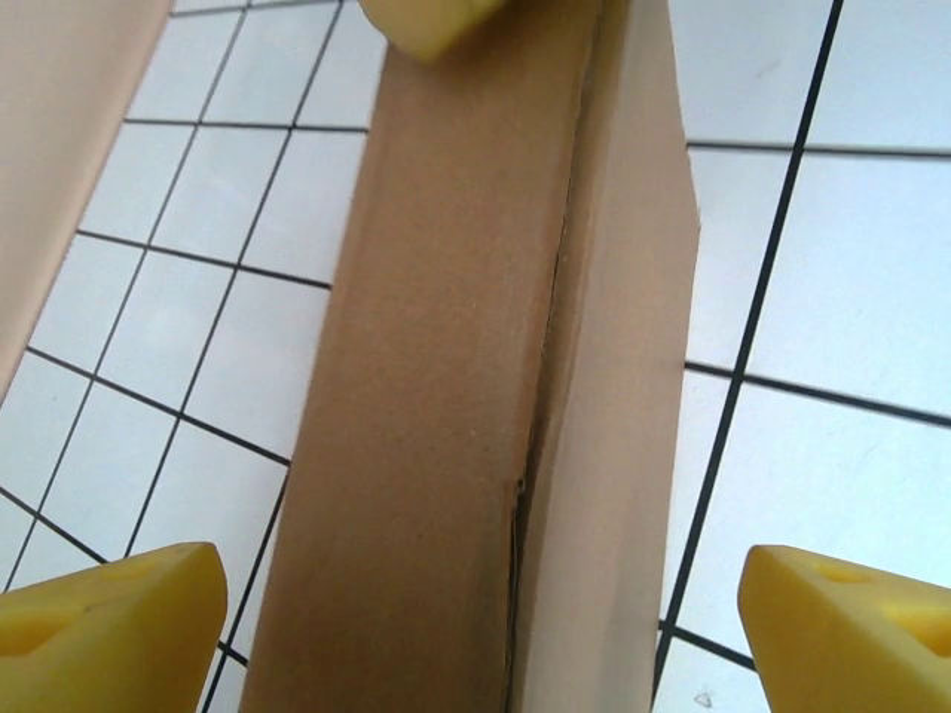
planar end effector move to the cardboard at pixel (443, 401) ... Left 0.6 centimeters, up 2.4 centimeters
